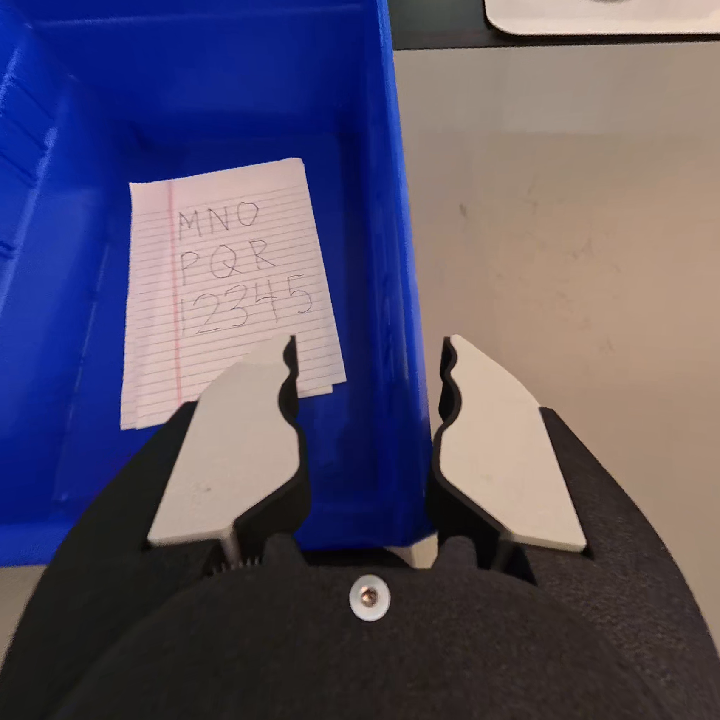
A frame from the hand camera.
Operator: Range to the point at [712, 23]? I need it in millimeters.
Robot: 281 mm
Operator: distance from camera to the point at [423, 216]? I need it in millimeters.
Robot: 245 mm
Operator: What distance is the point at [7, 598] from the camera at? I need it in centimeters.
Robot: 18.8 cm
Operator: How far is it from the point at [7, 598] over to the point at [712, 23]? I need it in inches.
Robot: 25.6 in
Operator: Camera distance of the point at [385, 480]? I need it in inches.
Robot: 6.4 in
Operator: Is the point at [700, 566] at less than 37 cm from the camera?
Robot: yes
